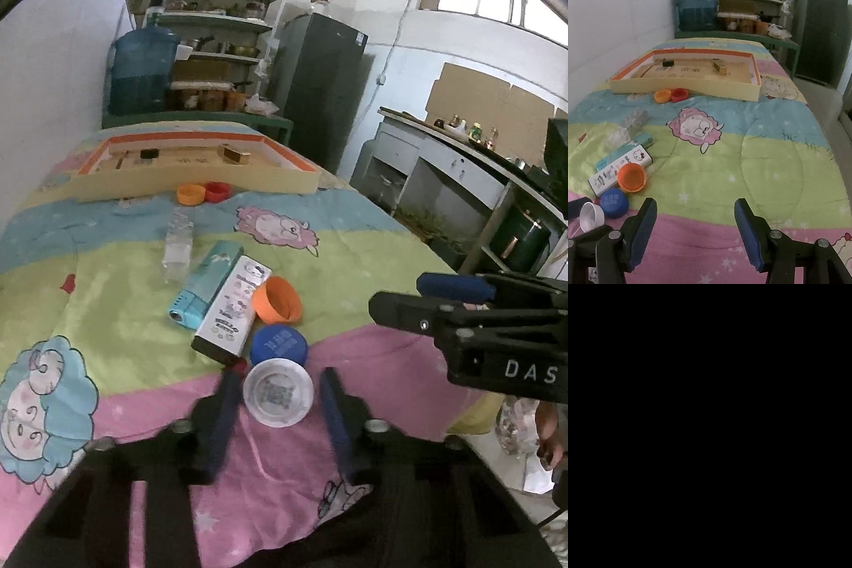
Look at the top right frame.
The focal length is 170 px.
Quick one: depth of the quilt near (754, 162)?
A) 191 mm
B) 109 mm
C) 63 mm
A
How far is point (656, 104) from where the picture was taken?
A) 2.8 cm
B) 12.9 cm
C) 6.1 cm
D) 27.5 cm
D
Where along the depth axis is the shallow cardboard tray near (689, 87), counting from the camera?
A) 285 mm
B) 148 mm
A
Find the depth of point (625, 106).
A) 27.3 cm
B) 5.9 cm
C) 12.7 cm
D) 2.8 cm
A
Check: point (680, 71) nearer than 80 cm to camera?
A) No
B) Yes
B
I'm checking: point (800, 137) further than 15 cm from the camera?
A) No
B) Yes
B
